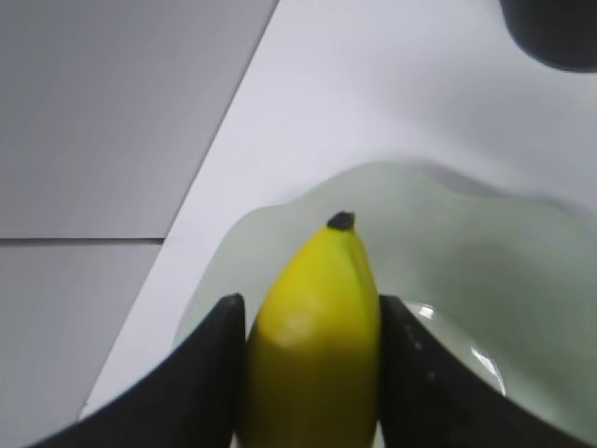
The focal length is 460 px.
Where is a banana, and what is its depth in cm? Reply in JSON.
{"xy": [313, 345], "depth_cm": 9.6}
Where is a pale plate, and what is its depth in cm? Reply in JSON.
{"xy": [466, 279], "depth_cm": 21.5}
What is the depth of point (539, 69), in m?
0.208
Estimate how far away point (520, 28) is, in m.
0.205
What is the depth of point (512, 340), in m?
0.206
